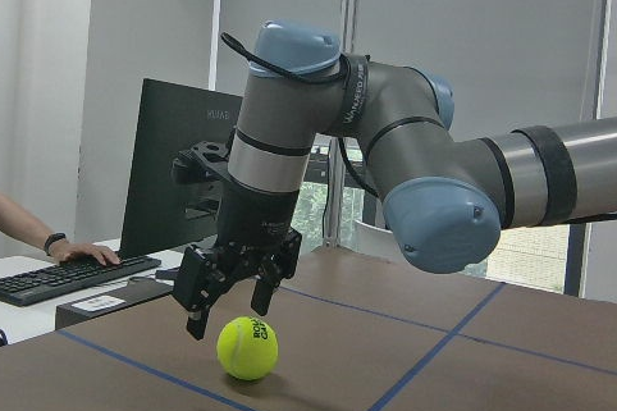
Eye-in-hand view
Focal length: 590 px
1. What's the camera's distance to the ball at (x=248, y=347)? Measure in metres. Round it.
It's 0.65 m away.
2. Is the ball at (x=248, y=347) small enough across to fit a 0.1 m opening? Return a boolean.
true
